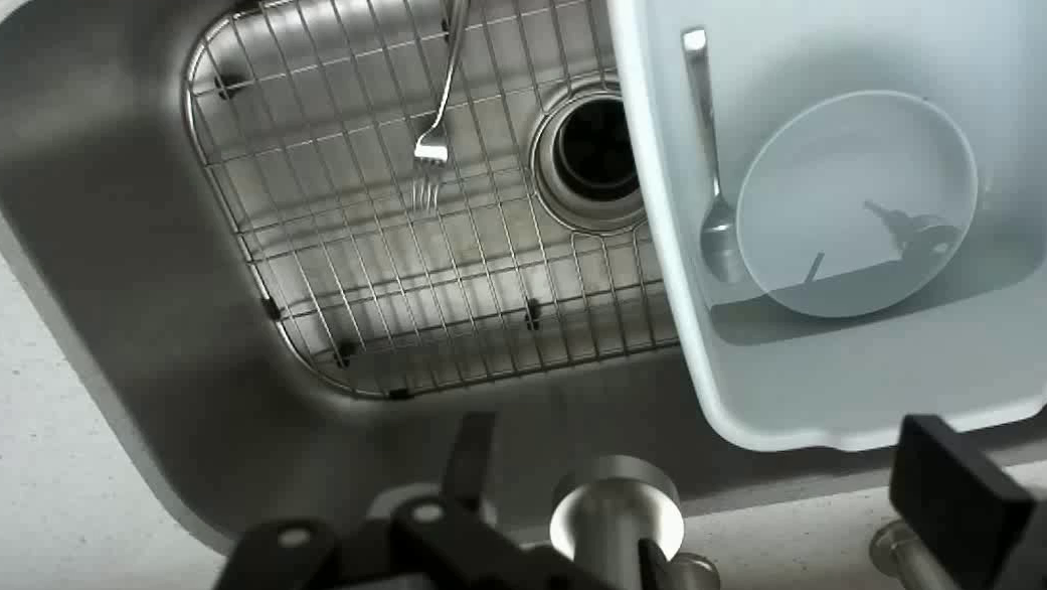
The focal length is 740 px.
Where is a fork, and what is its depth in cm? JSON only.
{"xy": [440, 132], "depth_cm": 61.2}
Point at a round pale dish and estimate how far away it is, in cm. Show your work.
Position in the image: (853, 192)
Opposite edges: (803, 109), (907, 296)
Apparent span = √((907 − 803)² + (296 − 109)²) = 214 px
Actual span ≈ 17.5 cm
Distance from the camera = focal length × actual span / apparent span = 740 × 17.5 / 214 = 60.5 cm
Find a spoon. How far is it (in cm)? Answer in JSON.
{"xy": [709, 132], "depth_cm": 58.2}
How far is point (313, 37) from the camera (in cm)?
57.6
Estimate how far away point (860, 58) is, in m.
0.552
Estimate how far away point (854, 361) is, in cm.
56.4
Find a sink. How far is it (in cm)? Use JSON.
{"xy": [89, 232], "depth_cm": 50.1}
